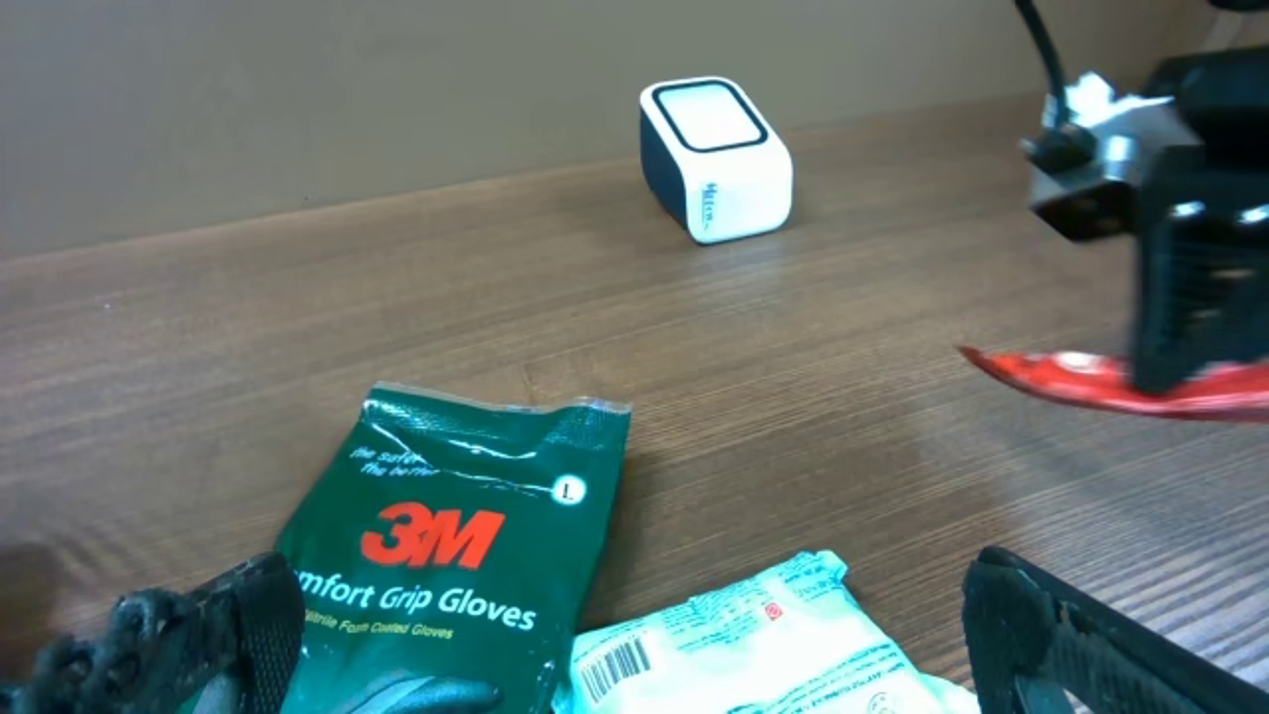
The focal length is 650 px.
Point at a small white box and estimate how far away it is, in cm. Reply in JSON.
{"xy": [716, 157], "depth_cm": 46.2}
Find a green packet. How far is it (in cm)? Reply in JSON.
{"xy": [447, 528], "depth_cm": 26.4}
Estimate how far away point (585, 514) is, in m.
0.266
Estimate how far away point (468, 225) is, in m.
0.520
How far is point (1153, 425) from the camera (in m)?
0.330
